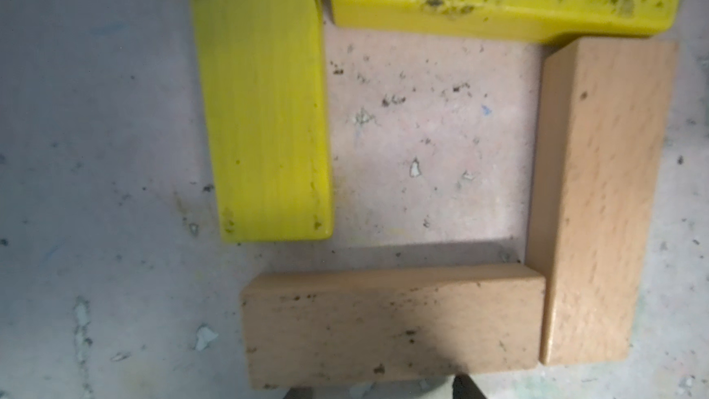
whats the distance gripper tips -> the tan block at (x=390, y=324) 2.8 cm
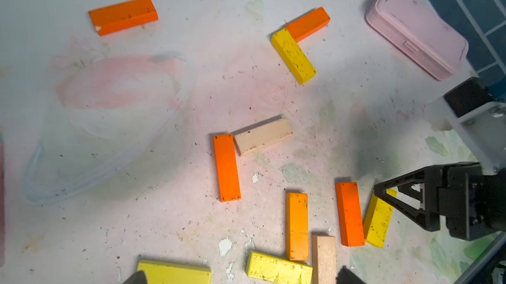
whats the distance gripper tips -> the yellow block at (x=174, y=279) 18.4 cm
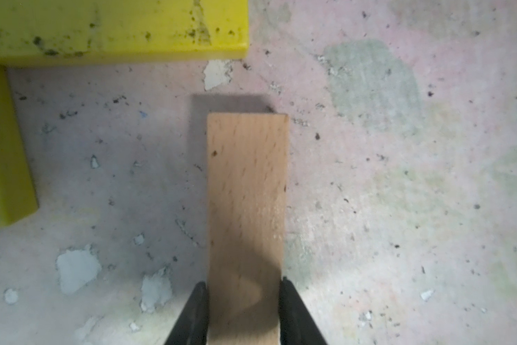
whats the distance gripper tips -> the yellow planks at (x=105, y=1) 10.7 cm
